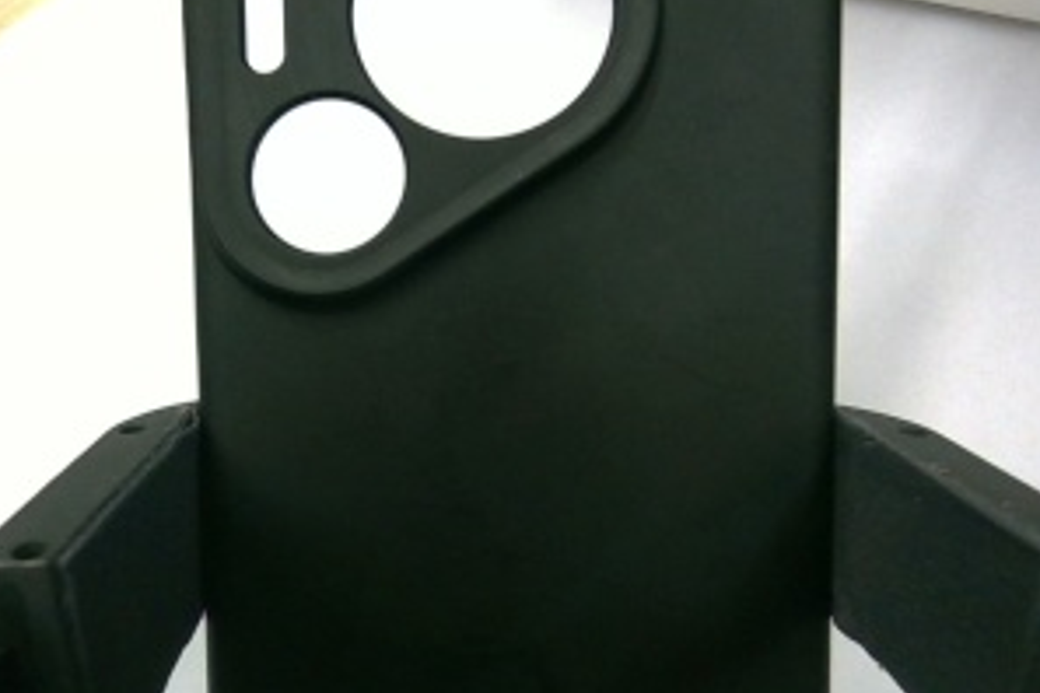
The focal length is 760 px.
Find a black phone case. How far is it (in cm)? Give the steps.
Position in the image: (516, 397)
Endpoints: (204, 392), (831, 392)
Apparent size = 831 − 204 = 627 px
Actual size ≈ 6.9 cm
Distance from the camera = focal length × actual size ÷ apparent size = 760 × 6.9 ÷ 627 = 8.4 cm
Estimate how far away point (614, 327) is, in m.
0.081
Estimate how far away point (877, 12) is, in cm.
26.9
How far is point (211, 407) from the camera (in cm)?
8.5
